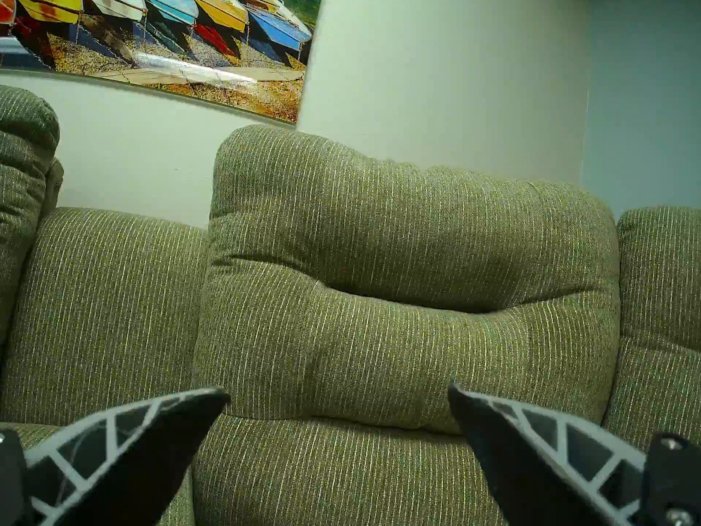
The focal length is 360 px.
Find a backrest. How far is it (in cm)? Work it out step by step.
Pixel: (366, 284)
Edges: (199, 333), (604, 407)
Size in pixels = √((604 − 199)² + (407 − 333)²) = 412 px
Real size ≈ 62.4 cm
Distance = focal length × real size ÷ size in pixels = 360 × 62.4 ÷ 412 = 54.5 cm
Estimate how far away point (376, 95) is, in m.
0.983
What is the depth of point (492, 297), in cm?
56.5
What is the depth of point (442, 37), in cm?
102.1
